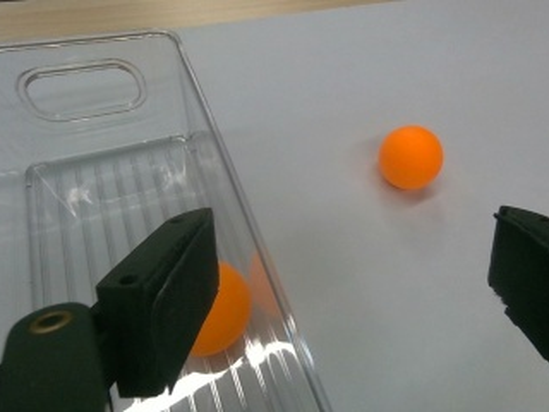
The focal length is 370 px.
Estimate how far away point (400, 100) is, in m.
0.296
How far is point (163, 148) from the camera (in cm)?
23.4
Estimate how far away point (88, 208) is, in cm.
20.5
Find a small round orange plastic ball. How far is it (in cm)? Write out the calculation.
Position in the image: (412, 150)
Endpoints: (380, 157), (443, 157)
Apparent size = 443 - 380 = 63 px
True size ≈ 3.8 cm
Distance = focal length × true size / apparent size = 370 × 3.8 / 63 = 22.3 cm
